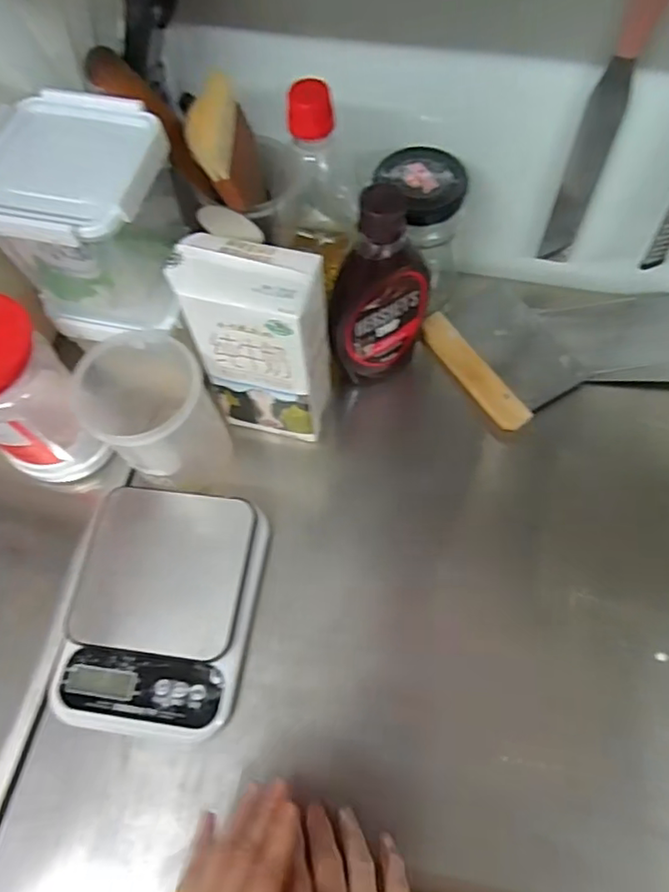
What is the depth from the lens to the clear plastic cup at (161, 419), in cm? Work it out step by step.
Edge pixels: (73, 408), (218, 409)
Real size parallel to the image plane ~ 12.8 cm
Apparent size = sqrt((218 - 73)**2 + (409 - 408)**2) = 145 px
Focal length ~ 600 px
Depth = focal length * real size / apparent size = 600 * 12.8 / 145 = 53.0 cm
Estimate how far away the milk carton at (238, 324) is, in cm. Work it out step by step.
Edge pixels: (248, 243), (248, 428)
Real size parallel to the image plane ~ 15.7 cm
Apparent size = 428 - 243 = 185 px
Depth = focal length * real size / apparent size = 600 * 15.7 / 185 = 50.9 cm
